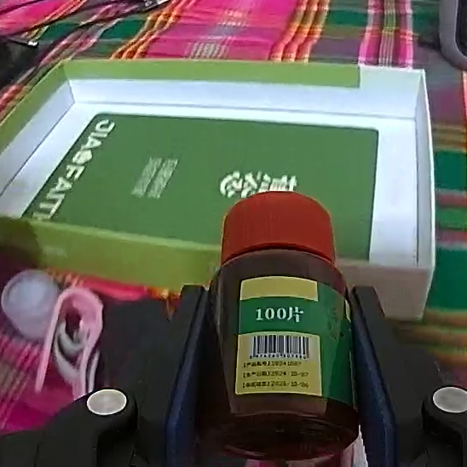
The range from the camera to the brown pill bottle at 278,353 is 89 millimetres.
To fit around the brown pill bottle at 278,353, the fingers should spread 26 millimetres.
